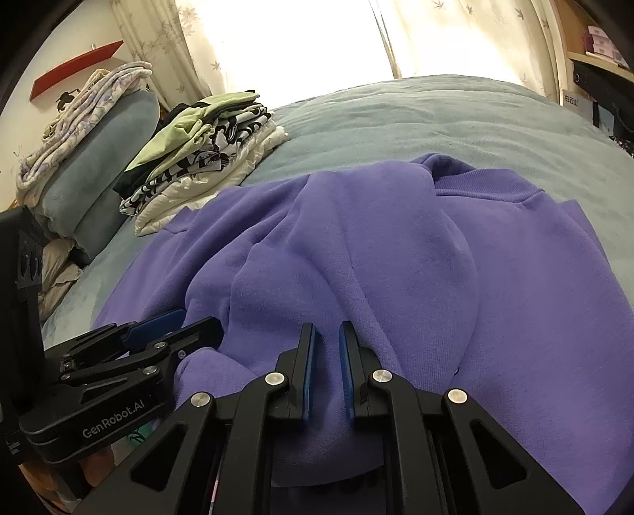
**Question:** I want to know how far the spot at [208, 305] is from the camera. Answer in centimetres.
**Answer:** 17.2

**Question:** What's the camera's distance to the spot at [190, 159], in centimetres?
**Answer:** 39.5

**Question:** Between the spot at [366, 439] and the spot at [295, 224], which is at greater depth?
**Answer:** spot at [295, 224]

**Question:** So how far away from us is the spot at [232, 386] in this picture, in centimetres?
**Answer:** 11.1

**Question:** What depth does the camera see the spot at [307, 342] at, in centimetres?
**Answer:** 10.6

